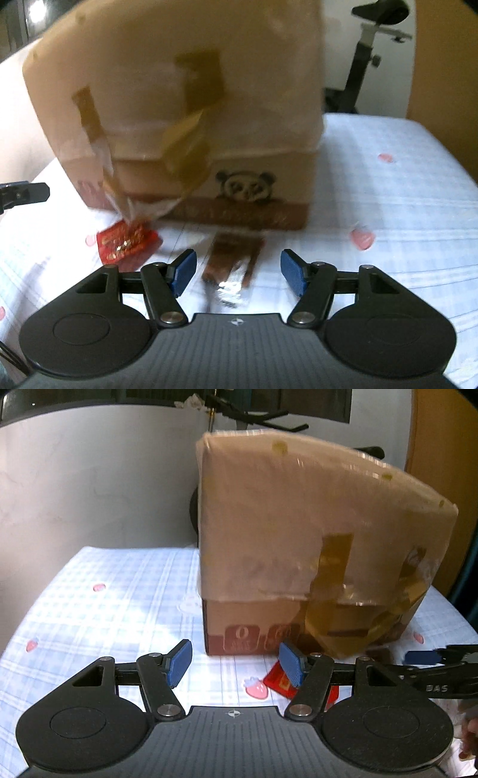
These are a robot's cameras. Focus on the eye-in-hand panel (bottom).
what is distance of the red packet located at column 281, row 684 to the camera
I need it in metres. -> 0.211 metres
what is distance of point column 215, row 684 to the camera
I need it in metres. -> 0.212 metres
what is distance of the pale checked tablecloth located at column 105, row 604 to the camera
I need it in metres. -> 0.291 metres
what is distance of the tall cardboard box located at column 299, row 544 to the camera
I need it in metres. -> 0.162 metres
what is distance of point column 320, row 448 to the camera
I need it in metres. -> 0.120 metres
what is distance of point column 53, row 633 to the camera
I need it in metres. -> 0.232 metres
